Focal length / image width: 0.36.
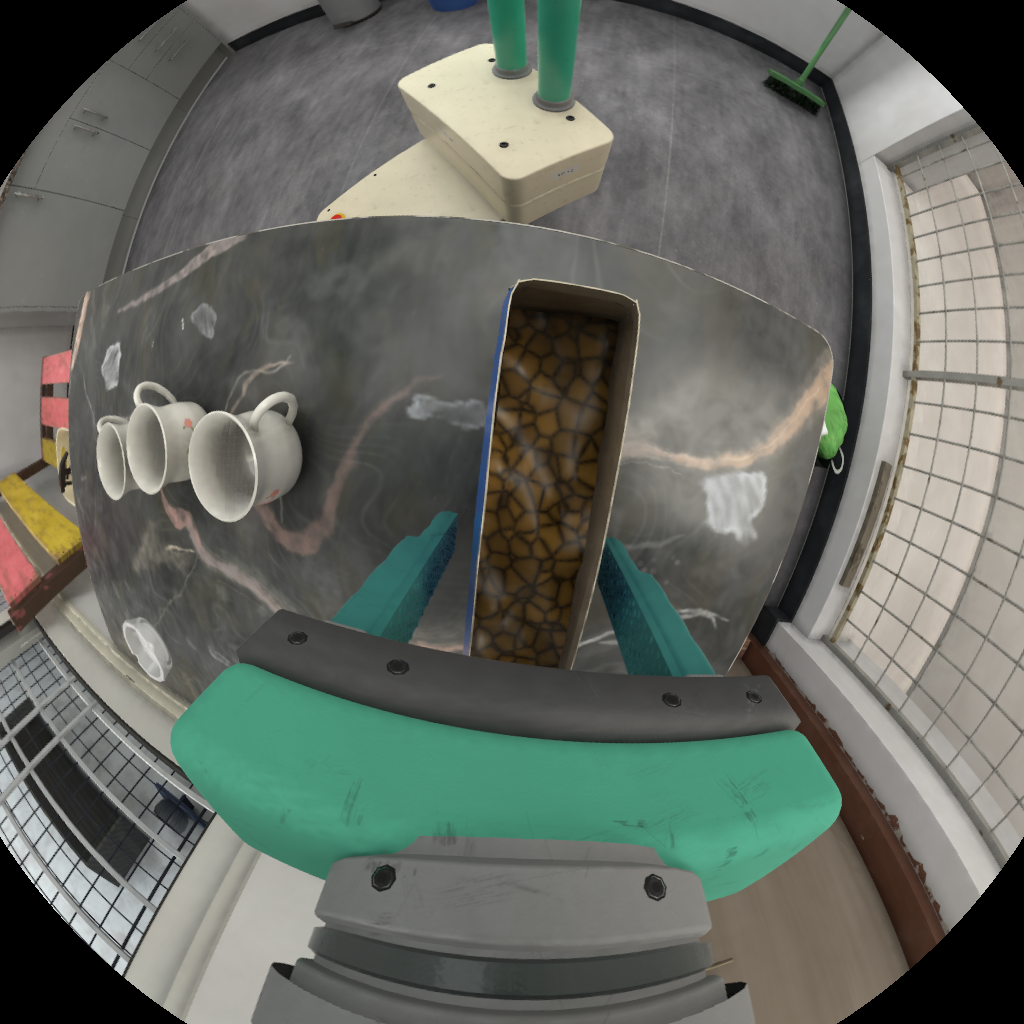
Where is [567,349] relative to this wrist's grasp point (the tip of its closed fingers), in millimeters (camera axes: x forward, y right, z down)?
(-45, 18, -97)

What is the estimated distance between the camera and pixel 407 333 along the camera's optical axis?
0.208m

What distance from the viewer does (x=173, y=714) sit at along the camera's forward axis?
32.8 centimetres

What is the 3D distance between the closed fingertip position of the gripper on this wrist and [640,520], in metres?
0.083

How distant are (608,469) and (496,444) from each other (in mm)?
53

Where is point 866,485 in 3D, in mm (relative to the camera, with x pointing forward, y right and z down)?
(748, 1095, -82)

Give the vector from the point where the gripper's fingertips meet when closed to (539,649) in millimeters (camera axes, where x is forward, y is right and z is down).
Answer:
(-19, 6, 56)

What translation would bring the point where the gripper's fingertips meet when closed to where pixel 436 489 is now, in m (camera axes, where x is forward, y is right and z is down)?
(0.029, -0.059, -0.033)

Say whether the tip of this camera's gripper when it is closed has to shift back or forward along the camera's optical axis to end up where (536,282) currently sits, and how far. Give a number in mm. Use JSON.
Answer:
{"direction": "back", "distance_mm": 101}

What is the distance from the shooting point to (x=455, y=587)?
25.6cm

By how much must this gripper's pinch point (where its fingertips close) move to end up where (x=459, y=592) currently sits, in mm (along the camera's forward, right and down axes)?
(50, -47, 40)

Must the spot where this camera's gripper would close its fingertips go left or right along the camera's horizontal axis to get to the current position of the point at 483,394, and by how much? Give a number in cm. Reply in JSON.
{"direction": "left", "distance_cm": 2.7}

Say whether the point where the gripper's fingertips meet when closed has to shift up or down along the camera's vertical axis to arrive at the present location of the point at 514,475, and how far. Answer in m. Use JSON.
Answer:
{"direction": "up", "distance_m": 0.035}

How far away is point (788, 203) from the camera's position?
665mm

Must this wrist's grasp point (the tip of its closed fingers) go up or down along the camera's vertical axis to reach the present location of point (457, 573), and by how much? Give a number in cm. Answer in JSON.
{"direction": "down", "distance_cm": 2.5}

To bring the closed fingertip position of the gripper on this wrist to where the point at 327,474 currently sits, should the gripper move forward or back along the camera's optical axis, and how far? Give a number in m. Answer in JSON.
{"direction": "forward", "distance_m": 0.030}

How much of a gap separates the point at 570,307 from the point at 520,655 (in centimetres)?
17.7

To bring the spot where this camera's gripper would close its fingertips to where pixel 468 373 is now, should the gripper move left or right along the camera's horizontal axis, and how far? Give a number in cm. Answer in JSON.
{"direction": "left", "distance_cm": 3.6}

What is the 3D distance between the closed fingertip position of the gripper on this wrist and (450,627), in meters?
0.107

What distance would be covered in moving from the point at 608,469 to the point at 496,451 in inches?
2.03
